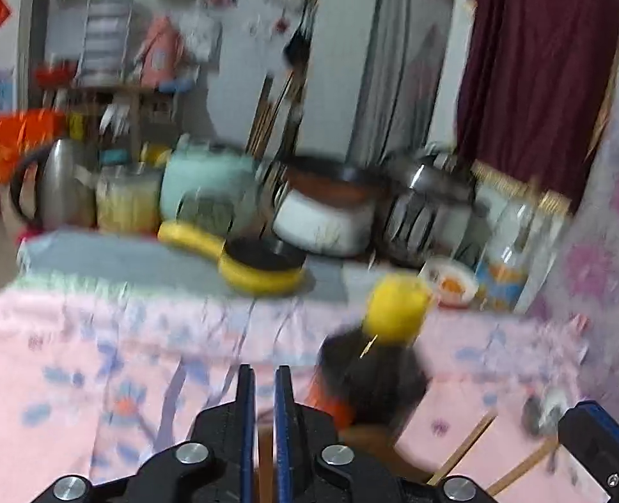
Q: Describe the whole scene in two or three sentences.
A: A blurry view shows a table with a pink patterned cloth, and a dark object with a yellow top stands near the black gripper. Behind it are a small yellow frying pan and a row of kitchenware, including a kettle and several pots or cookers. A dark red curtain hangs at the upper right, and shelves with more items stand at the upper left.
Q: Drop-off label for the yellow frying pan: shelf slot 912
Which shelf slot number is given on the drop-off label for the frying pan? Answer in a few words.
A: Shelf slot 912
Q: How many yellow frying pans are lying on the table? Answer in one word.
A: One
Q: Measure the straight-line distance from the pink tablecloth at pixel <7, 419> to pixel <139, 386>. [mm] Format: JSON
A: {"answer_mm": 173}
Q: Which object has the greater depth, pixel <139, 386> or pixel <449, 121>? Format: JSON
A: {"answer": "pixel <449, 121>"}
Q: What's the distance from my viewpoint to the yellow cap at pixel <396, 306>, in mm? Format: JSON
A: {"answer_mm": 215}
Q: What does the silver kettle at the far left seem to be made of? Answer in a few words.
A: Shiny metal, probably stainless steel
